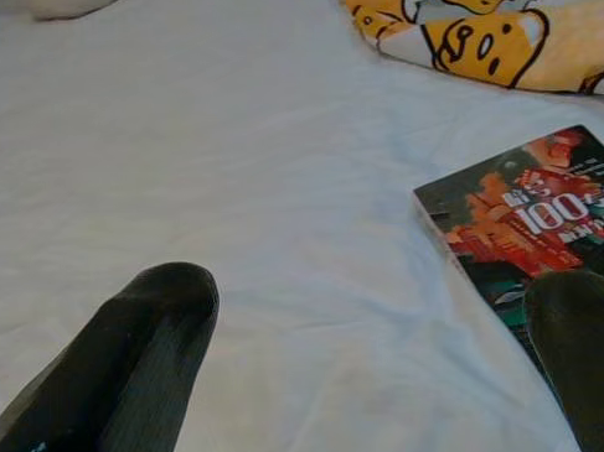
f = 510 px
(1) The book near column 562, row 217 or point column 124, row 214, which one's closer?
(A) the book near column 562, row 217
(B) point column 124, row 214
Solution: (A)
(2) Point column 364, row 385 is how far from the camera?
(A) 20.8 in
(B) 10.9 in
(C) 5.8 in
Solution: (B)
(3) What's the depth to point column 300, row 71?
(A) 48.4 in
(B) 209.5 in
(C) 23.3 in
(D) 100.7 in
Solution: (C)
(4) I'm wondering how far point column 364, row 385 is from point column 124, row 214.
(A) 11.7 in
(B) 96.0 in
(C) 47.6 in
(D) 23.6 in
Solution: (A)
(5) I'm wondering how far point column 269, row 342 is from the book near column 562, row 217.
(A) 4.6 in
(B) 8.3 in
Solution: (B)
(6) Does point column 269, row 342 lie beyond 6 in of the camera?
(A) No
(B) Yes
Solution: (B)
